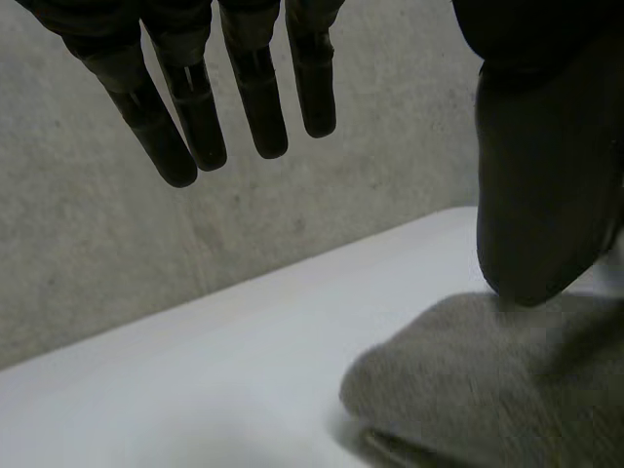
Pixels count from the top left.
How long would a straight line from the point at (48, 342) to the point at (409, 18) be? (in cm) Tell me briefly. -> Approximately 94.9 centimetres.
ok so the point at (409, 18) and the point at (232, 428), which one is further away from the camera in this shot
Tell me briefly. -> The point at (409, 18) is further away.
Tell me the distance between the camera and the point at (48, 342). (in cm) Tell me briefly. -> The camera is 56.4 centimetres from the point at (48, 342).
Between the point at (249, 357) and the point at (308, 247), how much farther out is the latter? (in cm) Tell me briefly. -> The point at (308, 247) is 36.3 centimetres farther back.
Camera-wise, the point at (367, 239) or the point at (7, 325), which is closer? Tell me briefly. -> The point at (7, 325) sits closer.
